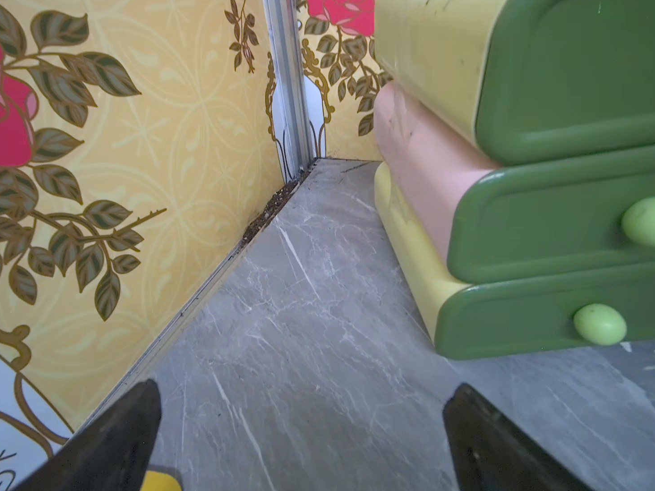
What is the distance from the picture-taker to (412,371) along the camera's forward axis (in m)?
0.244

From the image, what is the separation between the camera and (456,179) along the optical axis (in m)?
0.168

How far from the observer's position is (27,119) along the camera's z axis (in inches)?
7.56

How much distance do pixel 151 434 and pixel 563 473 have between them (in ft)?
0.347

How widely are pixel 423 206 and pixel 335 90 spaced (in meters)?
0.377

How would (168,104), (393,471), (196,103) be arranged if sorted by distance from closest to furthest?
1. (393,471)
2. (168,104)
3. (196,103)

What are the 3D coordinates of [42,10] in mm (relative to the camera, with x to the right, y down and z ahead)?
(-207, -160, 189)

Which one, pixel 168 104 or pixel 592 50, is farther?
pixel 168 104

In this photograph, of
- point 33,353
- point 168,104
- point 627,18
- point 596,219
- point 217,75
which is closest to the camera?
point 627,18

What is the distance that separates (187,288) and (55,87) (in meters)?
0.237

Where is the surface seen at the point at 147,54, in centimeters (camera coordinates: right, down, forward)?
(-17.7, -17.6, 27.0)

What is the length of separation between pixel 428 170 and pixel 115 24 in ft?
0.946

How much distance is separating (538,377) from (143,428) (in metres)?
0.253

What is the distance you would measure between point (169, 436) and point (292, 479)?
97 millimetres

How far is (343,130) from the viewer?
0.547 meters

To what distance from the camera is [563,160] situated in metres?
0.152

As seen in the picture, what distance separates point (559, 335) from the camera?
9.16 inches

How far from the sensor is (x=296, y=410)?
22.6cm

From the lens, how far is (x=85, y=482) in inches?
2.47

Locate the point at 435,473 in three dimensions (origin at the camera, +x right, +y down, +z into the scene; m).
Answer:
(0.064, 0.128, 0.195)

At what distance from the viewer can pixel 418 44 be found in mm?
180

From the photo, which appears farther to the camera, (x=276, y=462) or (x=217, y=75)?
(x=217, y=75)

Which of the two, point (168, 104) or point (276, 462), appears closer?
point (276, 462)
